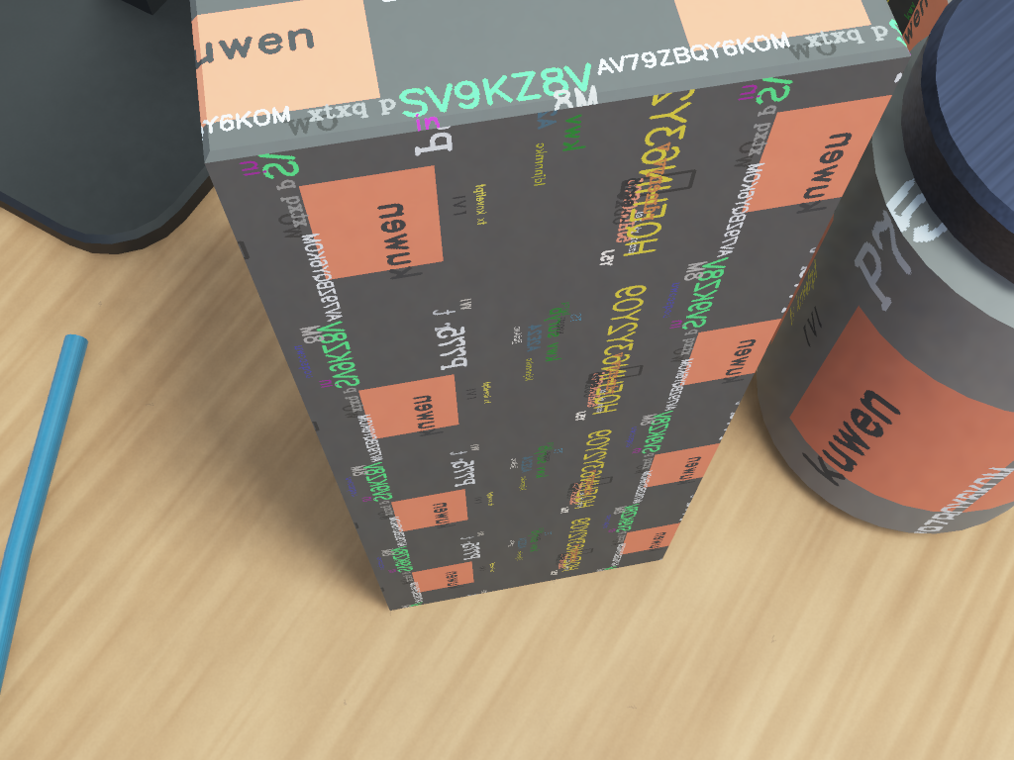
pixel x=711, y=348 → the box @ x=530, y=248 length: 5.0 cm
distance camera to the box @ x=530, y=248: 13.8 cm
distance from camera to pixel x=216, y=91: 11.3 cm
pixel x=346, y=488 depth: 20.2 cm
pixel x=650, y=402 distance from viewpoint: 19.2 cm
